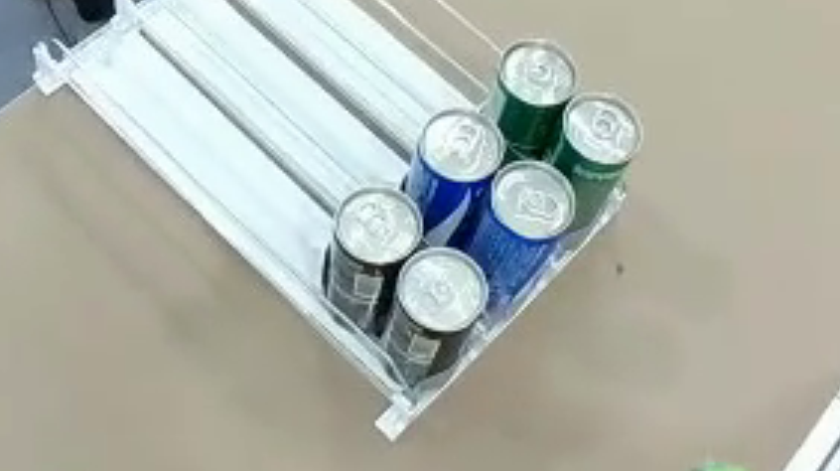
(1) Longest side of the blue-and-white can at (463, 150) — how long? (in mm)
Solution: about 71 millimeters
(2) How wide does the blue-and-white can at (463, 150) measure? (in mm)
Solution: about 46 millimeters
(3) distance camera the green can at (603, 135)
(in mm)
Solution: about 652 millimeters
